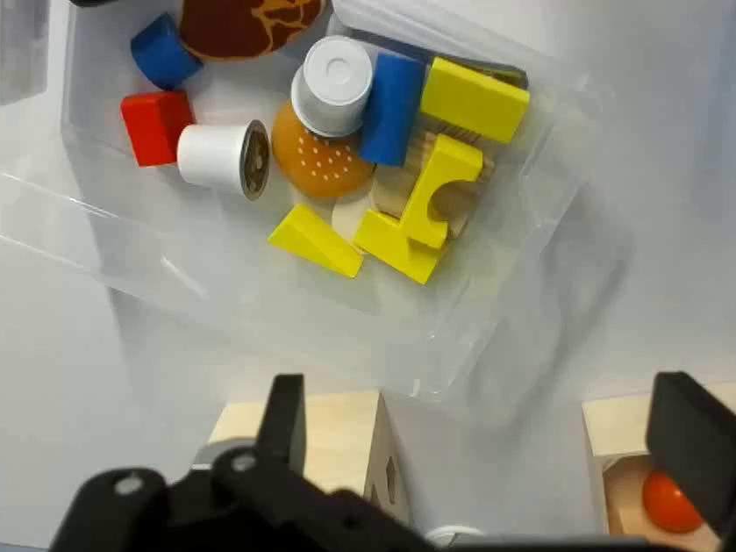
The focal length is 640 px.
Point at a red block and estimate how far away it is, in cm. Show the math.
Pixel: (156, 112)
Endpoints: (155, 93), (163, 164)
Size in the image = √((163 − 155)² + (164 − 93)²) = 71 px
Physical size ≈ 4.3 cm
Distance from the camera = focal length × physical size / size in the image = 640 × 4.3 / 71 = 38.8 cm
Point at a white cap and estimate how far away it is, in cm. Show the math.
Pixel: (332, 84)
Endpoints: (318, 135), (343, 37)
Size in the image = √((343 − 318)² + (135 − 37)²) = 101 px
Physical size ≈ 5.8 cm
Distance from the camera = focal length × physical size / size in the image = 640 × 5.8 / 101 = 36.8 cm
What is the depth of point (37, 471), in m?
0.656
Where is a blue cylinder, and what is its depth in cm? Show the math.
Pixel: (402, 73)
Endpoints: (379, 163), (404, 58)
Size in the image = √((404 − 379)² + (163 − 58)²) = 108 px
Physical size ≈ 6.0 cm
Distance from the camera = focal length × physical size / size in the image = 640 × 6.0 / 108 = 35.6 cm
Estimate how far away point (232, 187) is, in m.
0.405
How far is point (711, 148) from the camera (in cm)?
39.6
